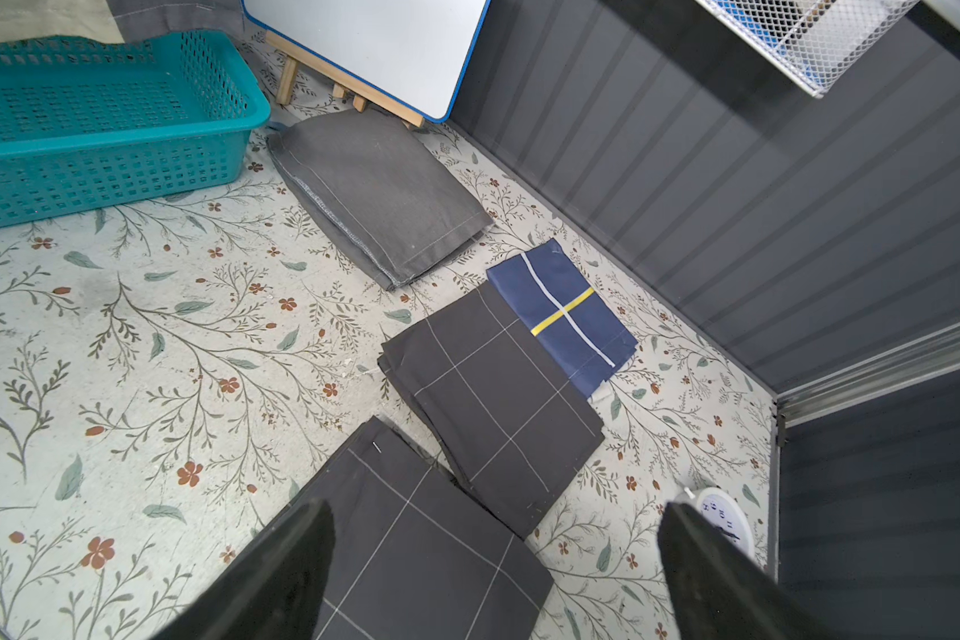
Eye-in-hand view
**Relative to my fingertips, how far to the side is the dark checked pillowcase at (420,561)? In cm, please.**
left: 7.2

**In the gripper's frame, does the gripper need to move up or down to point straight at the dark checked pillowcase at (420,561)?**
down

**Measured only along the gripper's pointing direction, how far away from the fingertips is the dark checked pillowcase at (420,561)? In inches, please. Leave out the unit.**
5.6

